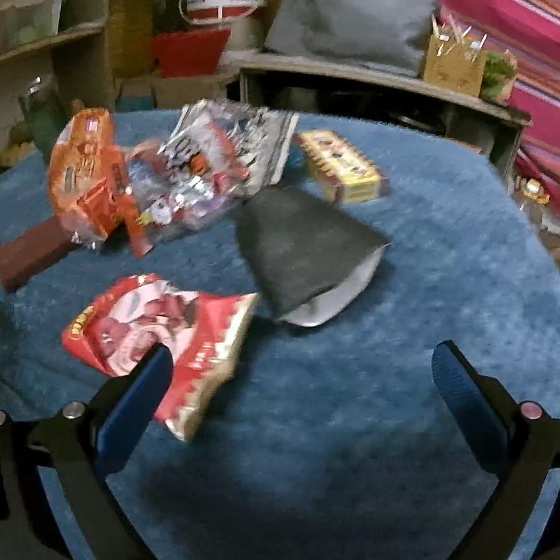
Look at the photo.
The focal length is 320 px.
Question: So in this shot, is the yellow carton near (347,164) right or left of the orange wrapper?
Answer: right

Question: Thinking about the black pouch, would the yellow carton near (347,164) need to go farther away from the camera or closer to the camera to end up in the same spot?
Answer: closer

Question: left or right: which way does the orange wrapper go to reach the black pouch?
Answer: right

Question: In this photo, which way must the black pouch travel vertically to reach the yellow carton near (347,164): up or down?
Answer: up

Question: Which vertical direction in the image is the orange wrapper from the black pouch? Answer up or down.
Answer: up

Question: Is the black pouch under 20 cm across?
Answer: yes

